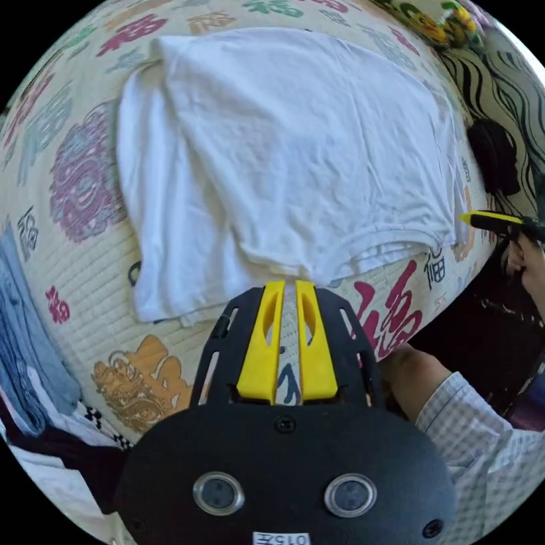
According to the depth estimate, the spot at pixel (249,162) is 171 millimetres from the camera.
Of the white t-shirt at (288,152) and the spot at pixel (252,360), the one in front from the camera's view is the spot at pixel (252,360).
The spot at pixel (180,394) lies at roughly 213 millimetres from the camera.
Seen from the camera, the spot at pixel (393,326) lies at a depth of 282 millimetres.
